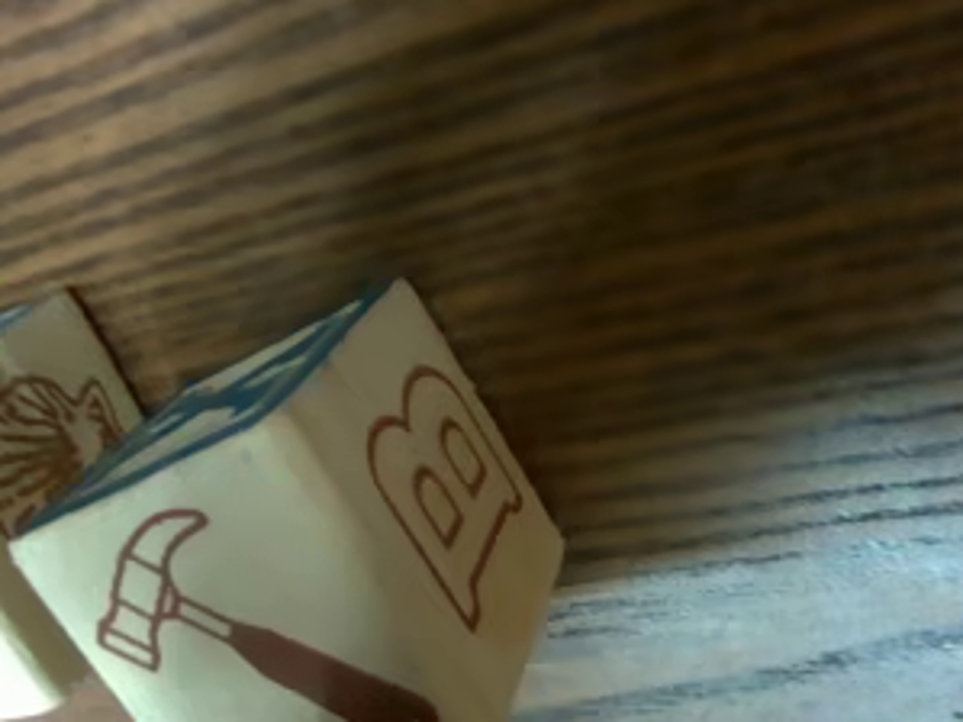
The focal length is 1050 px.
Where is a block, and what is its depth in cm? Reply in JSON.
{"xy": [288, 562], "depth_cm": 7.3}
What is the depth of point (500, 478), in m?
0.094
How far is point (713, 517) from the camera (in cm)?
9.5
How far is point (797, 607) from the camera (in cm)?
9.7
